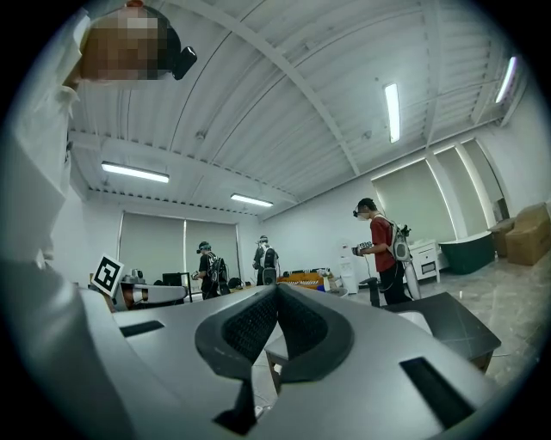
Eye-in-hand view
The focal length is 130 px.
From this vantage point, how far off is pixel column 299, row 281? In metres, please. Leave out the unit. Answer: 3.516
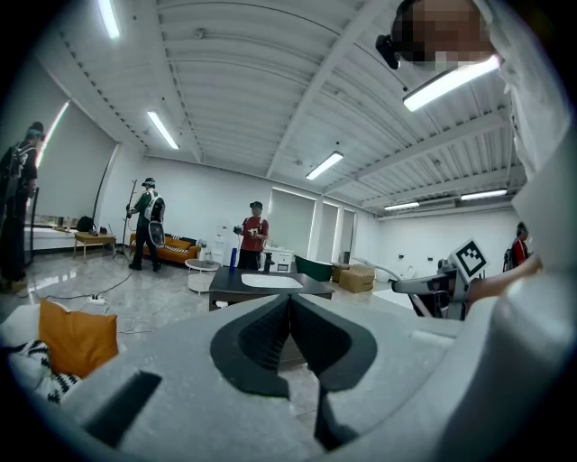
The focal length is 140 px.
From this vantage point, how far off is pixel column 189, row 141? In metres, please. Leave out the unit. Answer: 2.229
